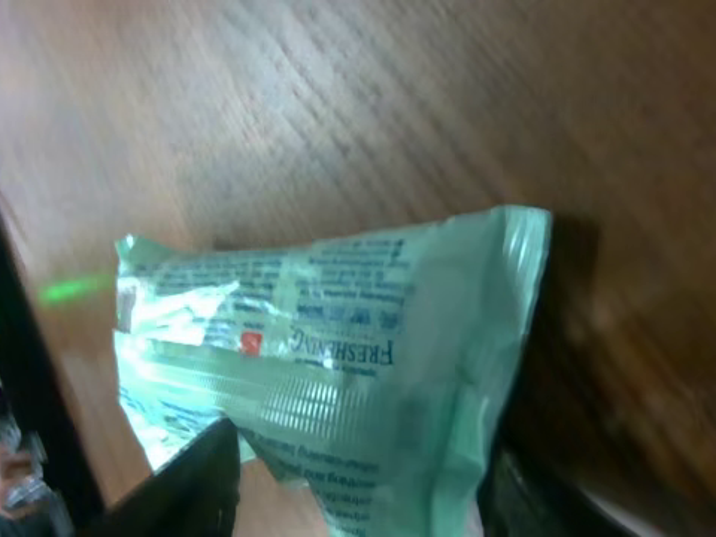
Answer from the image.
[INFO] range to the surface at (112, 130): 19.8 centimetres
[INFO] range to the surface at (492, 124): 8.9 centimetres
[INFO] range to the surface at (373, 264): 8.9 centimetres
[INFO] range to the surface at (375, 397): 8.3 centimetres
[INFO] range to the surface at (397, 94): 10.2 centimetres
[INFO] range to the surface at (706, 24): 6.6 centimetres
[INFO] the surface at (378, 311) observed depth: 8.5 centimetres
